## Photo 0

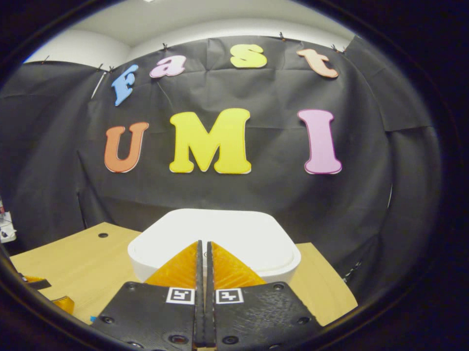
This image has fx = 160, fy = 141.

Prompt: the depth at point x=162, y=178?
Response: approx. 25.0 inches

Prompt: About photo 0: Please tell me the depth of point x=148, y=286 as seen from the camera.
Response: approx. 2.2 inches

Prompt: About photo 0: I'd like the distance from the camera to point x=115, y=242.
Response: approx. 19.4 inches

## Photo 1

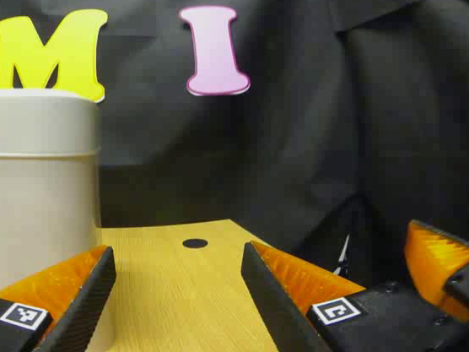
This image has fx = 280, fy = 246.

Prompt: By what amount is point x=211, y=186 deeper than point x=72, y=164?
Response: approx. 21.8 inches

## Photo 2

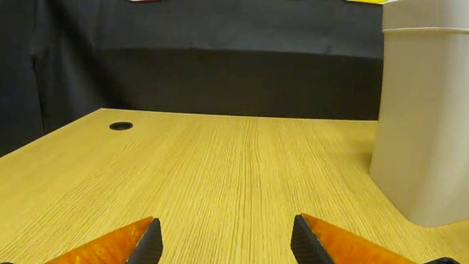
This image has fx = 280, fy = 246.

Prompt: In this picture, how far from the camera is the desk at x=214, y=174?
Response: approx. 15.0 inches

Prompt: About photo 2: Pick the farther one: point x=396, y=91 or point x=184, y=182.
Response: point x=184, y=182

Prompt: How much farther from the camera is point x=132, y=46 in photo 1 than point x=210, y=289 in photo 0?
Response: 20.4 inches

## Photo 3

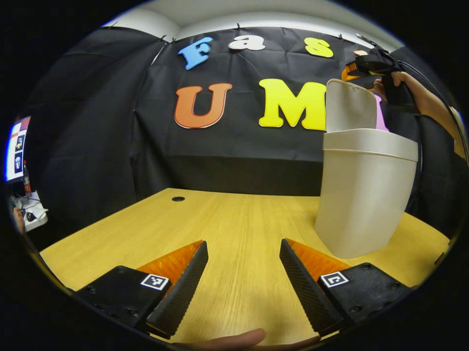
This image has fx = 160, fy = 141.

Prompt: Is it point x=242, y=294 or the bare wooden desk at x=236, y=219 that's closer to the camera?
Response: point x=242, y=294

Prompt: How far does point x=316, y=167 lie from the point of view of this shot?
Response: approx. 24.0 inches

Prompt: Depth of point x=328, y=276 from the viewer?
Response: approx. 2.4 inches

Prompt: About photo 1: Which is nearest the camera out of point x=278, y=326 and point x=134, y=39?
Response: point x=278, y=326

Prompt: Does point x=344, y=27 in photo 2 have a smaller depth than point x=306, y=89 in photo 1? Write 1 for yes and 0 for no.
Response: 1

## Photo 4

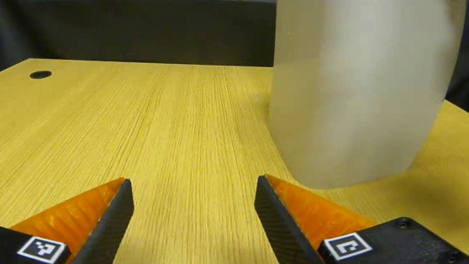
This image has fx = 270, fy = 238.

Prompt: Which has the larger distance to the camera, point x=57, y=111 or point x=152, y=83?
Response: point x=152, y=83

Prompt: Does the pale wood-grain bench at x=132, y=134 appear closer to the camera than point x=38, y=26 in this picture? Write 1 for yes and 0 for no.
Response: 1

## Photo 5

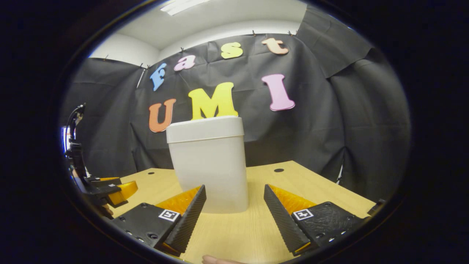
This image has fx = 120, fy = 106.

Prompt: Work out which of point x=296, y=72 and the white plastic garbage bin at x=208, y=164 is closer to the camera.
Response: the white plastic garbage bin at x=208, y=164

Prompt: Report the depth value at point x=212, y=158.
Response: approx. 9.7 inches

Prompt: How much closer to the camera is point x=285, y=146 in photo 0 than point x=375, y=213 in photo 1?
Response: 6.2 inches

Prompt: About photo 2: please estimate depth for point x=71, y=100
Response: approx. 28.2 inches

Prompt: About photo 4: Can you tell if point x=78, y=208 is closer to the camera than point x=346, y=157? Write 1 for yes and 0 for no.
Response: 1

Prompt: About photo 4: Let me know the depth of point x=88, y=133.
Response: approx. 12.5 inches

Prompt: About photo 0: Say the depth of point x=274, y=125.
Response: approx. 23.1 inches

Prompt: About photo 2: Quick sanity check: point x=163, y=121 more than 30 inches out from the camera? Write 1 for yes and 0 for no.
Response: 0

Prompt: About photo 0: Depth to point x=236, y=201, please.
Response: approx. 24.0 inches

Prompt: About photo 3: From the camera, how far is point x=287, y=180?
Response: approx. 25.7 inches

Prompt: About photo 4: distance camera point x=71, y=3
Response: approx. 20.7 inches

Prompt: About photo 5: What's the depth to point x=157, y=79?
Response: approx. 34.2 inches

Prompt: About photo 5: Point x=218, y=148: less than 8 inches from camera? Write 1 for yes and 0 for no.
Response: 0

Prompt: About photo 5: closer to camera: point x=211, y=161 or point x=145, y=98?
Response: point x=211, y=161

